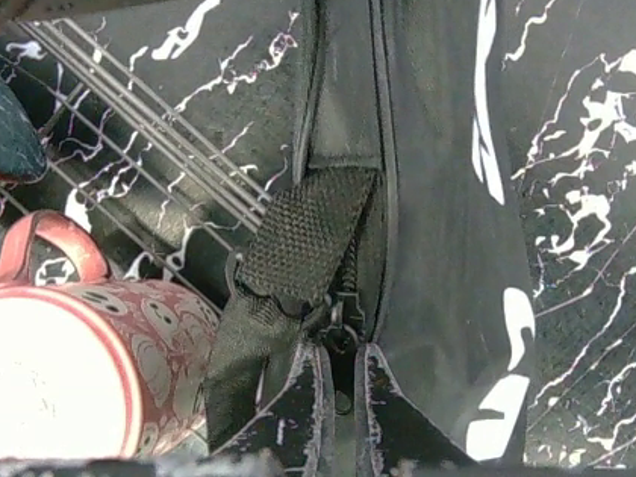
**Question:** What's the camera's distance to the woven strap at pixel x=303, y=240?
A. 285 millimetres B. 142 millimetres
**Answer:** B

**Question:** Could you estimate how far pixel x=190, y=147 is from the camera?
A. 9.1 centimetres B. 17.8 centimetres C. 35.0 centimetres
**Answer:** C

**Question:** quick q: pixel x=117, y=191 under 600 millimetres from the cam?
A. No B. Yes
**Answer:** B

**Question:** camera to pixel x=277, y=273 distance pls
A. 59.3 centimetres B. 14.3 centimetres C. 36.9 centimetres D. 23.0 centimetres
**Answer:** B

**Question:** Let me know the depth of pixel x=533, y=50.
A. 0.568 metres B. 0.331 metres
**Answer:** B

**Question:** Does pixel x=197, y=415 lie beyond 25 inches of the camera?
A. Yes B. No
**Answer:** B

